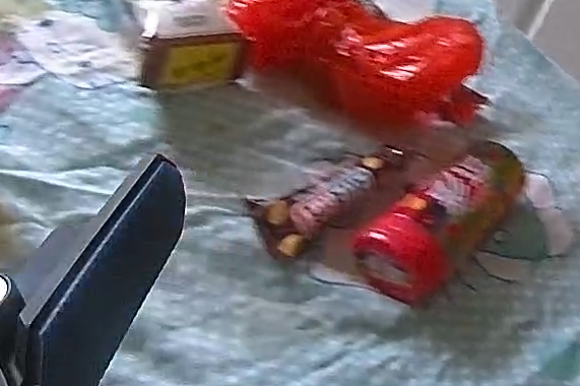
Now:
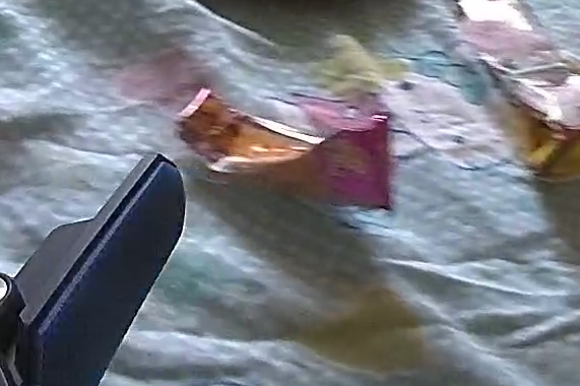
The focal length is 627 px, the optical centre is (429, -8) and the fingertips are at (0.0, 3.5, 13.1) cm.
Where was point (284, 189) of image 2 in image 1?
out of view
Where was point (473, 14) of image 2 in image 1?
out of view
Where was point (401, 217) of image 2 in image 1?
[17, 135]
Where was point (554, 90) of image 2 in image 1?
[164, 7]
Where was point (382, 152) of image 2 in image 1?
out of view
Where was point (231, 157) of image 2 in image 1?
out of view
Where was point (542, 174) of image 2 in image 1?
[155, 86]
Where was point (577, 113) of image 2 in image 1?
[174, 23]
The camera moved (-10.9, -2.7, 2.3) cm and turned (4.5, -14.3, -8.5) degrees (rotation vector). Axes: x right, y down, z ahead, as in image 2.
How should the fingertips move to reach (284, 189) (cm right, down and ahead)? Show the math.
Same point in image 1: out of view, so can't triangulate
Estimated depth: about 20.4 cm
Right of the camera: about -5.0 cm
Down from the camera: about 6.8 cm
From the fingertips = (right, down, depth) - fingertips = (-5.0, 6.8, 20.4) - (0.0, 3.5, 13.1) = (-5.0, 3.3, 7.3) cm
Is that point where the fingertips would close? no
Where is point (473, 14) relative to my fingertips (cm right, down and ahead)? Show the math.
Same point in image 1: out of view, so can't triangulate
Estimated depth: about 32.7 cm
Right of the camera = (x - centre x) * depth / focal length = (473 - 429) * 32.7 / 627 = 2.3 cm
Down from the camera = (y - centre y) * depth / focal length = (14 - (-8)) * 32.7 / 627 = 1.1 cm
From the fingertips = (right, down, depth) - fingertips = (2.3, 1.1, 32.7) - (0.0, 3.5, 13.1) = (2.3, -2.4, 19.6) cm
Is that point where the fingertips would close? no
